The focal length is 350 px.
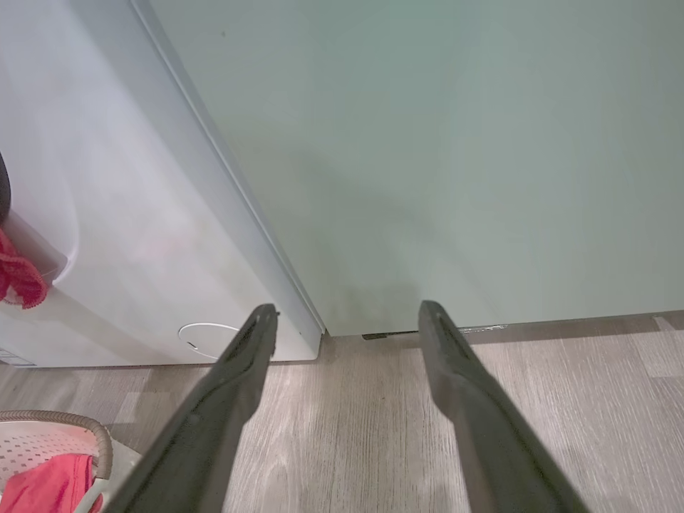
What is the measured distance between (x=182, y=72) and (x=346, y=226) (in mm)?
151

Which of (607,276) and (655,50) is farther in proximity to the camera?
(607,276)

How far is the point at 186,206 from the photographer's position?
270mm

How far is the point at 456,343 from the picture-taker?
0.085 meters

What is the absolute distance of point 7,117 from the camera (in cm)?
24.0

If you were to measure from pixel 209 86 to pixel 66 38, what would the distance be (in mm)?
76

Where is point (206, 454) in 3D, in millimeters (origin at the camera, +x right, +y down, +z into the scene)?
(-24, 35, 60)

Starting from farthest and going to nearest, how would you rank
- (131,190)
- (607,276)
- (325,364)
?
(325,364), (607,276), (131,190)

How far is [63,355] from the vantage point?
546 mm

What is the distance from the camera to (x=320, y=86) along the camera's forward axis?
19.7cm

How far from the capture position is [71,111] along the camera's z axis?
21.2 centimetres

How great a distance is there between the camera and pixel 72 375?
2.004 feet

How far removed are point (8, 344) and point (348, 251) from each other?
59.7 centimetres

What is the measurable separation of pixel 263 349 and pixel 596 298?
1.210ft

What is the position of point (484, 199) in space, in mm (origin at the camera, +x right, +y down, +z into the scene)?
(104, -41, 251)

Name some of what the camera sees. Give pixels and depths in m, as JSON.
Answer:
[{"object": "basket", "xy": [16, 418], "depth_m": 0.388}, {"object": "pale green cabinet", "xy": [495, 143], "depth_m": 0.217}, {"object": "white washing machine", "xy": [125, 214], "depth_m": 0.281}]

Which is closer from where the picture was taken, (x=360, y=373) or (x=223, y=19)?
(x=223, y=19)

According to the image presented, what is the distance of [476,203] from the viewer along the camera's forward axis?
0.836ft
